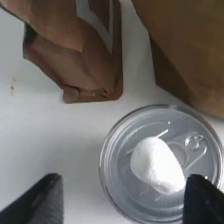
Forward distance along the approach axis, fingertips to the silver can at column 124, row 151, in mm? 84 mm.
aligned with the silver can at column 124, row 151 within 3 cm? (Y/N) Y.
